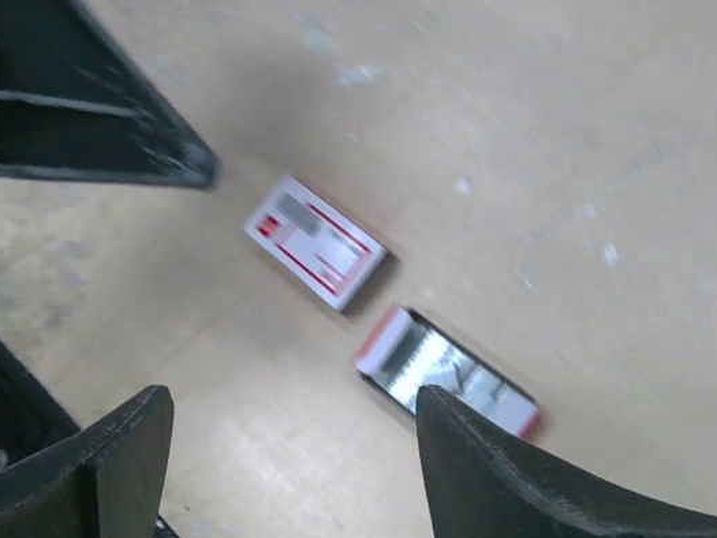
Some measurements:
Query: Estimate the straight-line distance from the gripper tips to the box at pixel x=306, y=232. Use millimeters.
Result: 153
